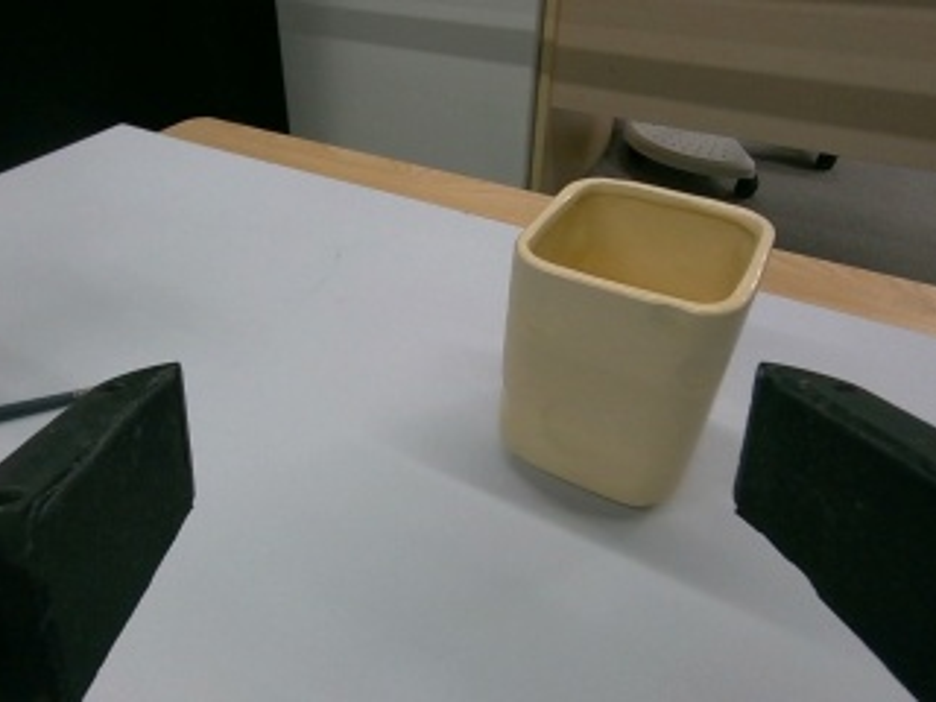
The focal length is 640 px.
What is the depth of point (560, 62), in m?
1.421
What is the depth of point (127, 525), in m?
0.073
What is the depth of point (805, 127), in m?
1.234
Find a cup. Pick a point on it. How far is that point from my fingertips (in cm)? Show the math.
Where the fingertips would meet: pixel (455, 387), depth ~ 11.2 cm
Cup: pixel (636, 343), depth ~ 21.4 cm
Ahead = object depth - fingertip depth = 21.4 - 11.2 = 10.2 cm
Right of the fingertips ~ 6.9 cm
Down from the fingertips ~ -0.9 cm
Straight-line distance = sqrt(ahead**2 + right**2 + down**2) = sqrt(10.2**2 + 6.9**2 + (-0.9)**2) = 12.3 cm
